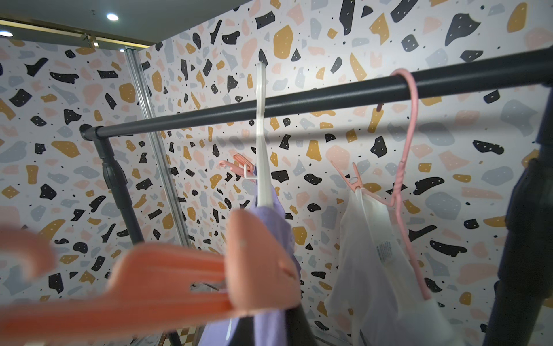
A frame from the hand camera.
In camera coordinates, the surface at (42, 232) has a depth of 555 millimetres.
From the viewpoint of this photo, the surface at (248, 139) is 598 millimetres away.
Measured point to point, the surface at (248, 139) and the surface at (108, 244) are 612 millimetres apart.
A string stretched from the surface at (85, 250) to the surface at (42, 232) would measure 120 millimetres.
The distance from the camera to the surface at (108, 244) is 684 millimetres.
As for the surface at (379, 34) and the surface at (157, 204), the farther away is the surface at (157, 204).
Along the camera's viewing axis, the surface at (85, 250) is 633 millimetres out.
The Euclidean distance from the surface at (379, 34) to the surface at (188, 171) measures 720 millimetres.
